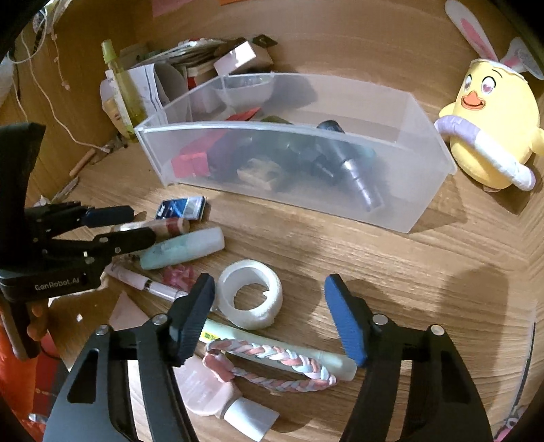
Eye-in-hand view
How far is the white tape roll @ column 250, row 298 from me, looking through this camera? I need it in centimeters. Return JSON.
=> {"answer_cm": 13.2}
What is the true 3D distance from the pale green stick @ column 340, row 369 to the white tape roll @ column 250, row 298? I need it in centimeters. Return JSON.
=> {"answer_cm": 7.3}
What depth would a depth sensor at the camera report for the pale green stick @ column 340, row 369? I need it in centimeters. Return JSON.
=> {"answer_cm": 8.4}
